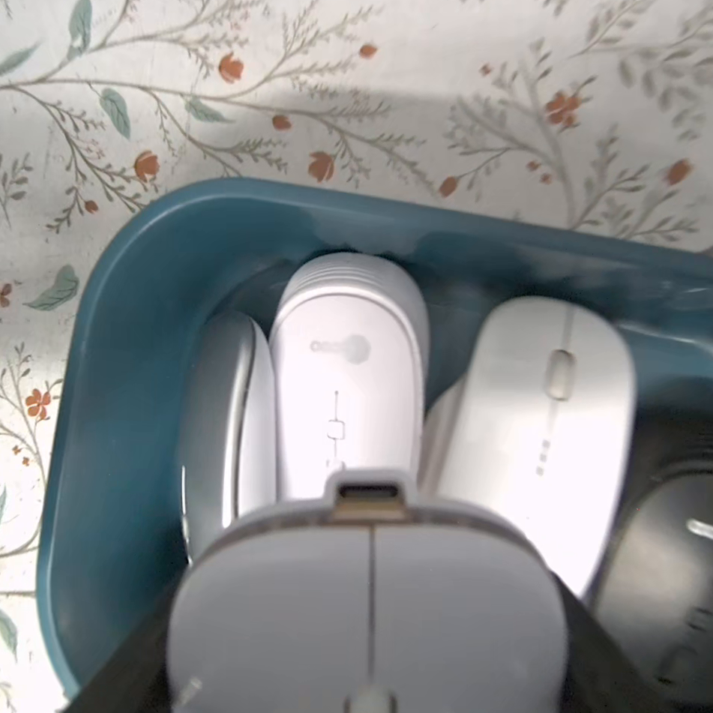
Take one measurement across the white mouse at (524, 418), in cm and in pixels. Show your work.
Real span ≈ 5.8 cm
Edges: (460, 381), (623, 476)
Span in pixels = √((623 - 460)² + (476 - 381)²) = 189 px
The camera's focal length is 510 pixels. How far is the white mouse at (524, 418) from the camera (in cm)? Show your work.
Depth = focal length × real span / span in pixels = 510 × 5.8 / 189 = 15.7 cm
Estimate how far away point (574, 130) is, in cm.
19.1
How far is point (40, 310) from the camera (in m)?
0.221
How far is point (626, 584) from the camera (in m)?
0.162
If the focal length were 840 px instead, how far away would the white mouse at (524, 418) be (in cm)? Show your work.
Depth = focal length × real span / span in pixels = 840 × 5.8 / 189 = 25.8 cm
